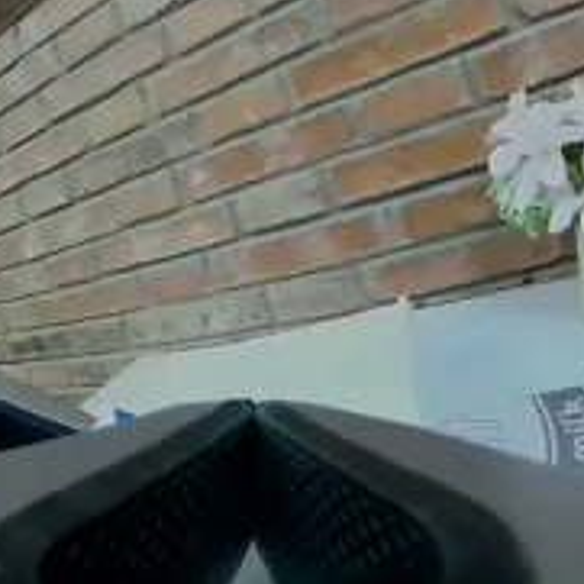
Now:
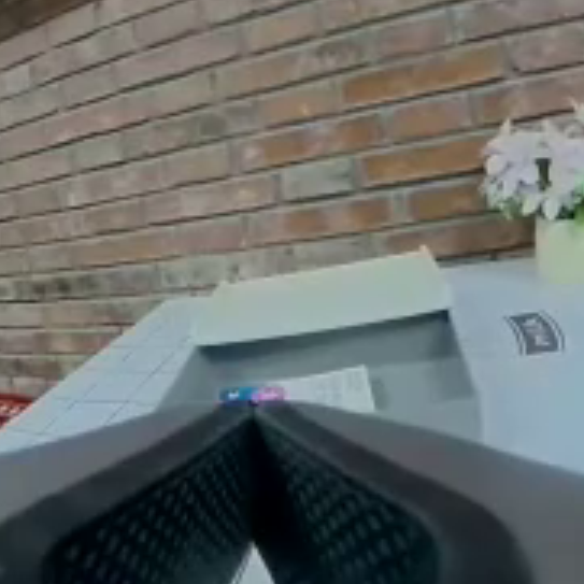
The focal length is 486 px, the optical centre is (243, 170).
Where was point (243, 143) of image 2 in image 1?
[187, 167]
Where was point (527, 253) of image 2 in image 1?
[572, 274]
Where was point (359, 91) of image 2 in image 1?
[315, 81]
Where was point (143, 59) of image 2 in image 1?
[69, 82]
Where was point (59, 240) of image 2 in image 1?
[26, 296]
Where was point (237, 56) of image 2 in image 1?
[164, 61]
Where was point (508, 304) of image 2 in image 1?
[540, 372]
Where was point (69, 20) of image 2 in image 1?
out of view
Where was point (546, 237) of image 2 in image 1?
out of view
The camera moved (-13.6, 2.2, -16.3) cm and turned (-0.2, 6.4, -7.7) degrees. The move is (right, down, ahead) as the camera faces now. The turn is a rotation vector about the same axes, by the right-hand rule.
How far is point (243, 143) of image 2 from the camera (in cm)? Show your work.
Match in image 1: (187, 167)
Lens distortion: small
With the camera's turn undone = (187, 167) rotated by (0.2, -6.4, 7.7) degrees = (132, 154)
Parallax in x = 132 - 243 = -111 px
Pixels from centre = 132 - 243 = -111 px
Depth = (focal length · move right - pixels from centre · move ahead) / parallax = (486 · (-13.6) - (-111) · (-16.3)) / (-111) = (-6609.6 - 1809.3) / (-111) = -8418.9 / (-111) = 75.8 cm
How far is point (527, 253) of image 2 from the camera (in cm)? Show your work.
Match in image 1: (572, 274)
Lens distortion: too large to triangulate
Depth ≈ 63.6 cm
